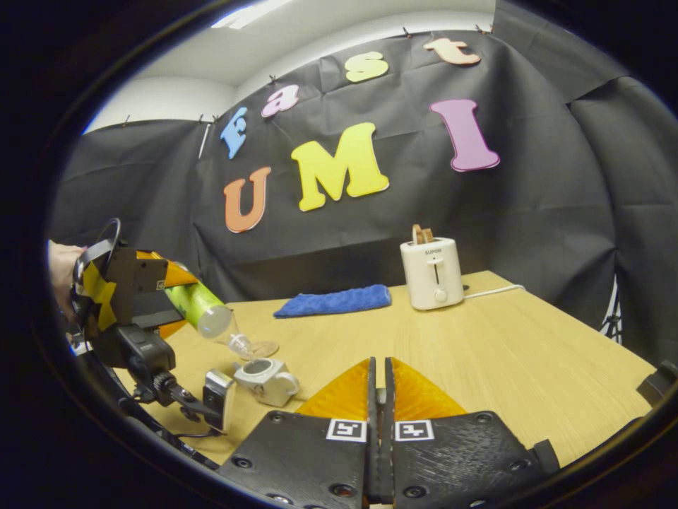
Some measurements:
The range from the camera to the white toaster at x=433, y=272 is 44 cm.
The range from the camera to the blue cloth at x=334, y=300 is 67 cm.
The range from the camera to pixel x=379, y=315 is 51 cm.
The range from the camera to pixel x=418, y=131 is 61 cm.
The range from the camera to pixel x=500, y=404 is 13 cm.
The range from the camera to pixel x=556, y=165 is 37 cm.
